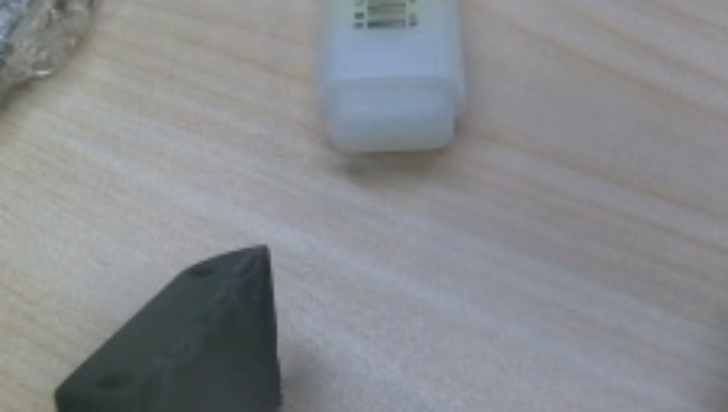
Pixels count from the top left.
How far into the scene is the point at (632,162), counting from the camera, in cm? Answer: Roughly 11.9 centimeters from the viewpoint.
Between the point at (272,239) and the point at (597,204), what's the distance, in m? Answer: roughly 0.055 meters
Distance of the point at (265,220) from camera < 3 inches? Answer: No
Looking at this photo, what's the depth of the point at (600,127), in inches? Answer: 4.9 inches, roughly.
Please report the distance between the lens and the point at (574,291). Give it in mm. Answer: The depth is 108 millimeters.
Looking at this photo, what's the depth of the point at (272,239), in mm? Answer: It's roughly 120 millimeters from the lens.
